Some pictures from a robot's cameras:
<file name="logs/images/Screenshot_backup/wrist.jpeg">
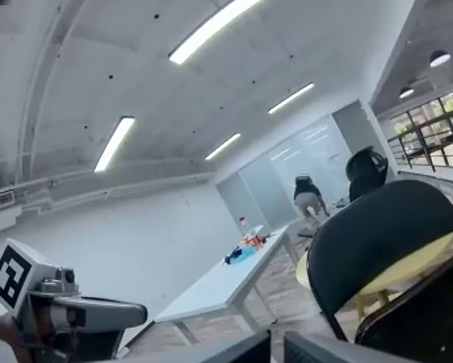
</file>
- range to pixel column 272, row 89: 530 centimeters
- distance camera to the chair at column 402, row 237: 33 centimeters
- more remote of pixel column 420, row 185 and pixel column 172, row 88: Pixel column 172, row 88
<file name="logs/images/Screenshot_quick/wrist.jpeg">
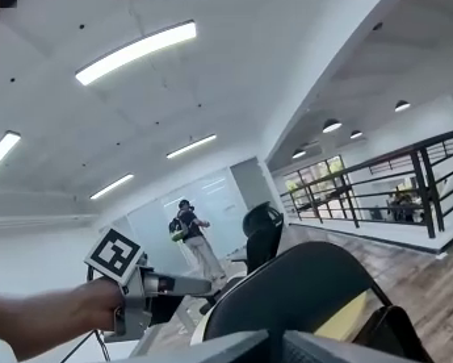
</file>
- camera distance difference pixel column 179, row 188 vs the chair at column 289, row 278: 523 centimeters
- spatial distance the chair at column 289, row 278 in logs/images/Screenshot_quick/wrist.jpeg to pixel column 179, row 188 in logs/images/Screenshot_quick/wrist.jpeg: 542 centimeters
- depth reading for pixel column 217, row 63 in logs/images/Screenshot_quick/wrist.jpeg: 364 centimeters
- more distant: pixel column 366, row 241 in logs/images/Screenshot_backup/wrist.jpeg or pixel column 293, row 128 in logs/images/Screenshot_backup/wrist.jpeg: Pixel column 293, row 128 in logs/images/Screenshot_backup/wrist.jpeg
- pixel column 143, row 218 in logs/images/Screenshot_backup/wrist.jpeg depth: 451 centimeters
